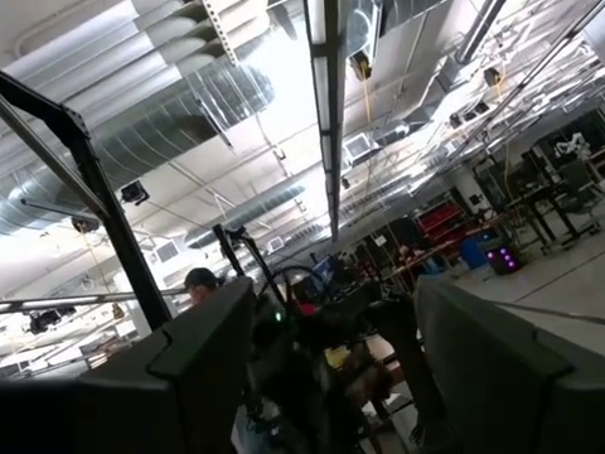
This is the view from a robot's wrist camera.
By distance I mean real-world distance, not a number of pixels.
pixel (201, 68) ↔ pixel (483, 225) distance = 452 cm
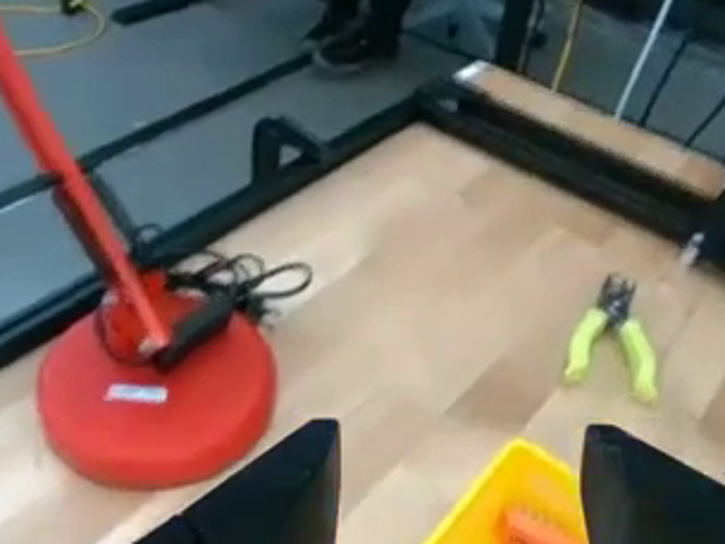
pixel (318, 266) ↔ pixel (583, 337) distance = 21 cm
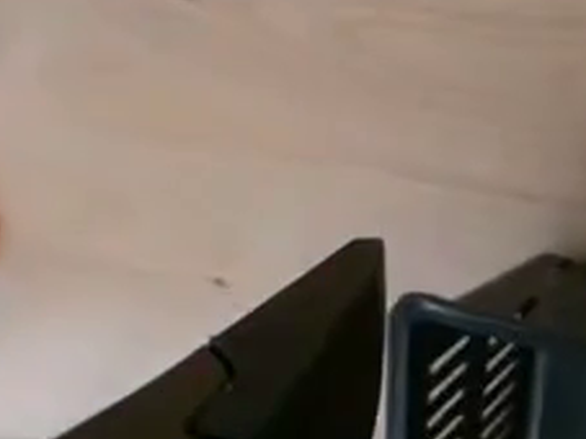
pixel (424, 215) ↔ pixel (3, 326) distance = 19 cm
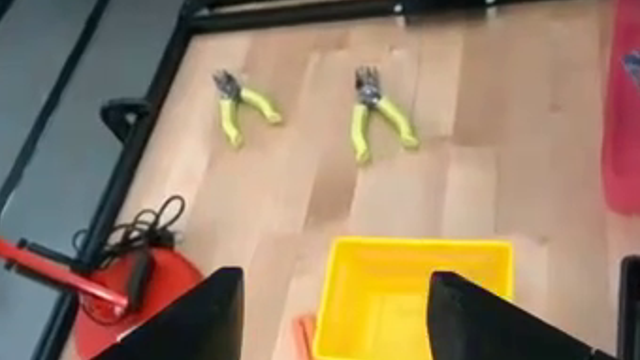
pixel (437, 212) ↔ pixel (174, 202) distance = 30 cm
